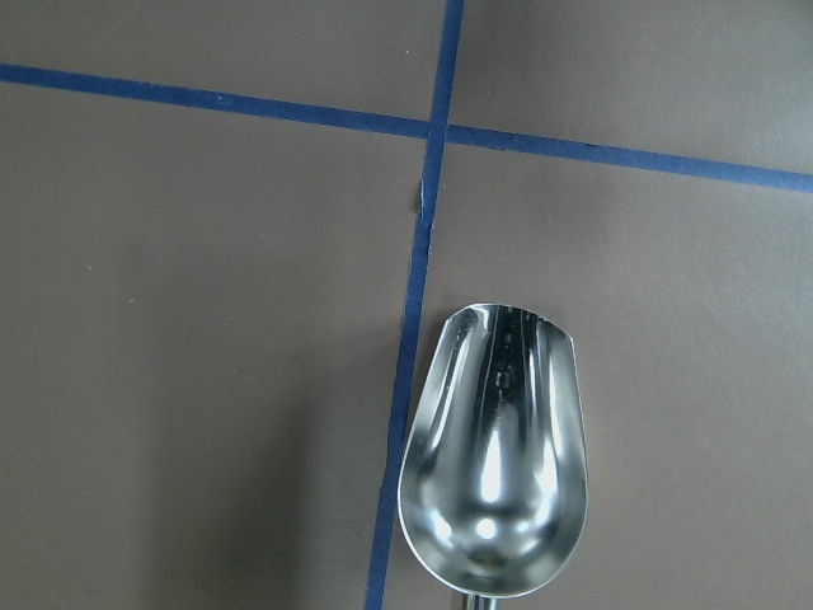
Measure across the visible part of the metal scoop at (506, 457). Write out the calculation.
Real size ≈ 9.9 cm
Opposite edges: (408, 436), (588, 476)
Size in the image = sqrt((588 - 408)^2 + (476 - 436)^2) = 184 px
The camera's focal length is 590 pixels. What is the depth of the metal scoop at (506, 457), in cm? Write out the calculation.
Distance = focal length * real size / size in the image = 590 * 9.9 / 184 = 31.7 cm
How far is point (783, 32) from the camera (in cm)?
33.6
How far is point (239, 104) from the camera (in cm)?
32.9
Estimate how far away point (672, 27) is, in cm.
33.4
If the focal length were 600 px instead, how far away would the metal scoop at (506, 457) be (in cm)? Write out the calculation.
Distance = focal length * real size / size in the image = 600 * 9.9 / 184 = 32.3 cm
